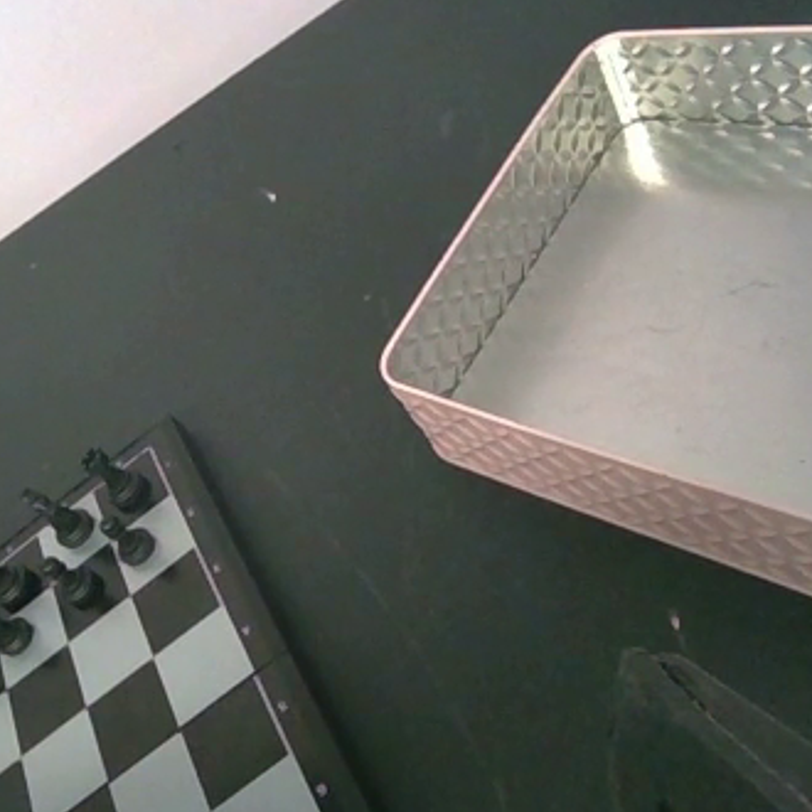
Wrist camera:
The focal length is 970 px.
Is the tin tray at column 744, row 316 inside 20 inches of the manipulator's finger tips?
Yes

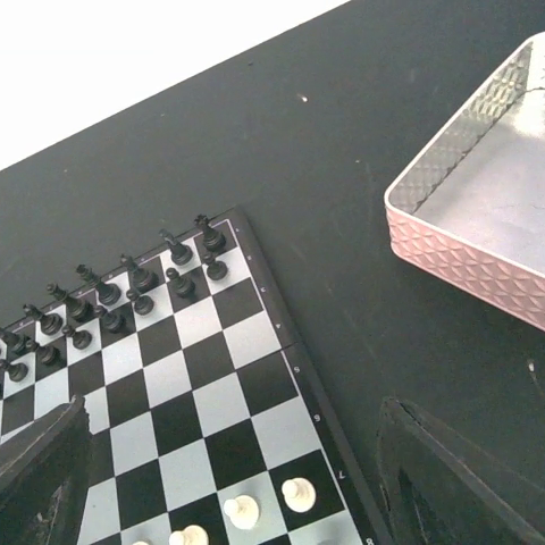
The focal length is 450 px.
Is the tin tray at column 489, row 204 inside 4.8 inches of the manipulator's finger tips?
No

